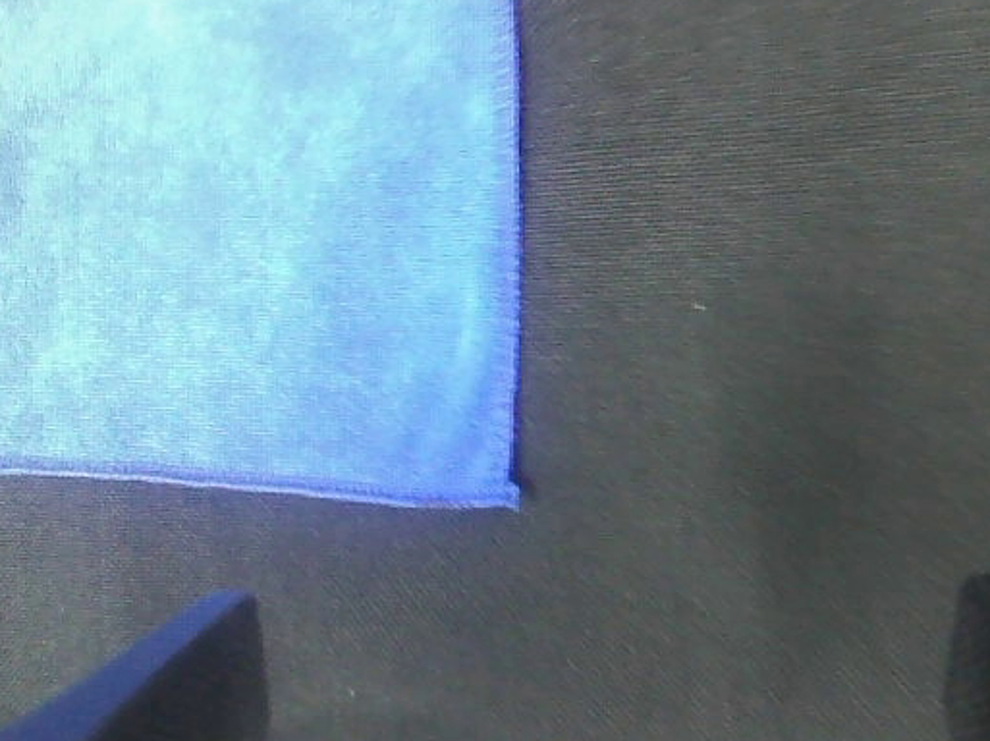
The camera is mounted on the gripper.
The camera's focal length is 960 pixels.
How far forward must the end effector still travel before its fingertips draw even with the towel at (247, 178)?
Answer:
Projected onto the approach axis, the distance from the fingertips to the towel at (247, 178) comes to 174 mm.
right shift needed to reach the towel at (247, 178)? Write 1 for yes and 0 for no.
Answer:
0
